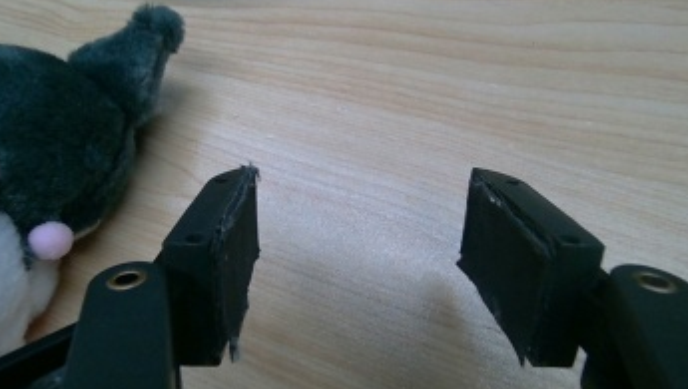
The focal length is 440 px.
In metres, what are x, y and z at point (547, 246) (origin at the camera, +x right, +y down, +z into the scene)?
(0.033, 0.008, 0.072)

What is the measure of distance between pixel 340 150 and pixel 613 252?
8.4 cm

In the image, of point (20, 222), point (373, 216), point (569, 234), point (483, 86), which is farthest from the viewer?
point (483, 86)

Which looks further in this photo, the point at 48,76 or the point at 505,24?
the point at 505,24

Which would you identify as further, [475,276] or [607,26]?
[607,26]

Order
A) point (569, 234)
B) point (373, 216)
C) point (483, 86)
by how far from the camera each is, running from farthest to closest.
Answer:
point (483, 86) → point (373, 216) → point (569, 234)

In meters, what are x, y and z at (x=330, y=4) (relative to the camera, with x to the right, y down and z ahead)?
(-0.006, -0.080, 0.182)

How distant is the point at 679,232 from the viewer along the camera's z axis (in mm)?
124

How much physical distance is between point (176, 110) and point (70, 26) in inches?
3.08

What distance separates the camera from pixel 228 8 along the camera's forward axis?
184mm

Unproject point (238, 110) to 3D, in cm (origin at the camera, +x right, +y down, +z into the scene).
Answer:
(-3.8, -3.0, 15.4)

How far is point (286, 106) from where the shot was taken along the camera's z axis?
0.504 feet

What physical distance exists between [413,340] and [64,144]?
10.2cm

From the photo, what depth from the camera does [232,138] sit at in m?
0.147

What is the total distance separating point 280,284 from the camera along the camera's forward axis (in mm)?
121

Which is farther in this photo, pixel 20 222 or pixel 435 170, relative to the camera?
pixel 435 170

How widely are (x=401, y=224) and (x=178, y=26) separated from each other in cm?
9.6

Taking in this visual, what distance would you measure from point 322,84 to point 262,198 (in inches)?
2.01

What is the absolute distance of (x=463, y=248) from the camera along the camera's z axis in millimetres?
121

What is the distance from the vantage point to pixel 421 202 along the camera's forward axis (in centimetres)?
13.2

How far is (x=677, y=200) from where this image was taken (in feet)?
0.424

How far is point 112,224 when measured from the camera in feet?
0.435

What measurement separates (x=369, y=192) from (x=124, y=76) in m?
0.082
